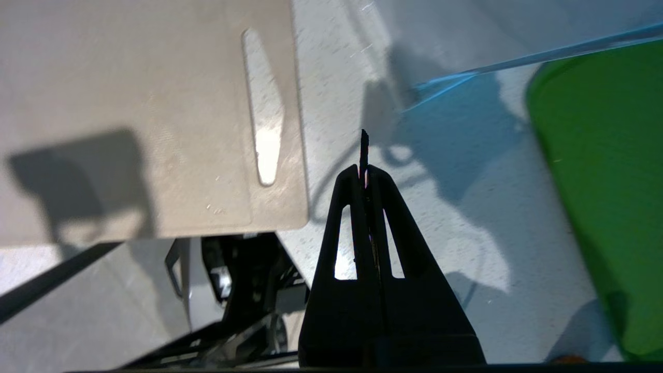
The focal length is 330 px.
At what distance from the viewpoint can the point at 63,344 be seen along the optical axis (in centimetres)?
131.2

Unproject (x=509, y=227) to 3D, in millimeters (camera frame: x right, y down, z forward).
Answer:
(195, 44, 365)

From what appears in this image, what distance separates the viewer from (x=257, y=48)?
31.8 cm

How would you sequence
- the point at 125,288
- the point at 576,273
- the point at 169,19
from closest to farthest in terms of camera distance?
the point at 169,19, the point at 576,273, the point at 125,288

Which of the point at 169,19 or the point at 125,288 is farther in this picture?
the point at 125,288

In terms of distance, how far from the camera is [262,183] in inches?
13.75

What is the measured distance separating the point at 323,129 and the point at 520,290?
0.292m

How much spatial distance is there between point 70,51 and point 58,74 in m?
0.026

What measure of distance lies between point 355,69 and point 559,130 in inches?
8.51

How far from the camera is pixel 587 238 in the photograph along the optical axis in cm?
36.4

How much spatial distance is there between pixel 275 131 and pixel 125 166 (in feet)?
0.521

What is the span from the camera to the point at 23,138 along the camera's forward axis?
334mm

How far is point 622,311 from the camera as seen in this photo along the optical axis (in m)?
0.383

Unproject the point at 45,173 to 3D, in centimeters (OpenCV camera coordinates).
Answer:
(-29.3, -1.4, 34.4)

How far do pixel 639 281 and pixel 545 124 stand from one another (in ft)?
0.709

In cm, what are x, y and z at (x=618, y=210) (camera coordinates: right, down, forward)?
(30.8, 2.4, 35.4)

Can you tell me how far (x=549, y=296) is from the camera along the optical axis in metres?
0.387

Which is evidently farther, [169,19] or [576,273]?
[576,273]

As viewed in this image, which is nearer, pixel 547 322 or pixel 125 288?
pixel 547 322

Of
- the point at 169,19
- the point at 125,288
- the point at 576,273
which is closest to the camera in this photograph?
the point at 169,19

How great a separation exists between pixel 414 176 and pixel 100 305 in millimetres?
1463

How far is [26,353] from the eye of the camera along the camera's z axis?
4.313ft

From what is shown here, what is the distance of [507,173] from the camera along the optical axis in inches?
13.78
